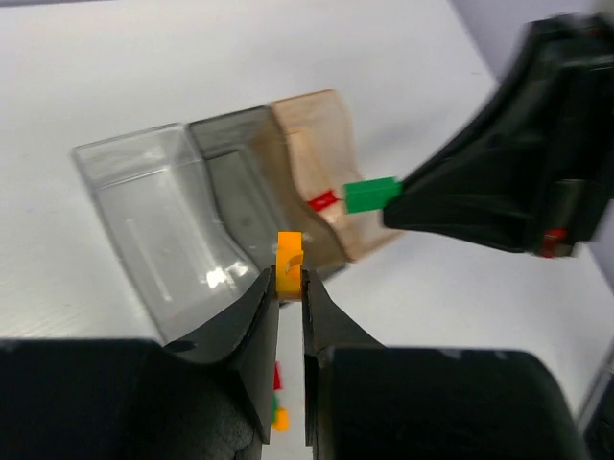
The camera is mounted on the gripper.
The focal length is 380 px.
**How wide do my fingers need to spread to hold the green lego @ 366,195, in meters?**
0.017 meters

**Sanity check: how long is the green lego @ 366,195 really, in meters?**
0.032 meters

